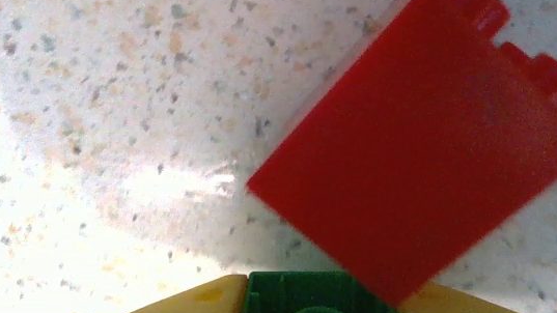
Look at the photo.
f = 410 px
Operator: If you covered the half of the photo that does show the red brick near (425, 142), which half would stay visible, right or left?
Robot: left
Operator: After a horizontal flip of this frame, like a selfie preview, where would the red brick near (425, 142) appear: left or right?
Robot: left
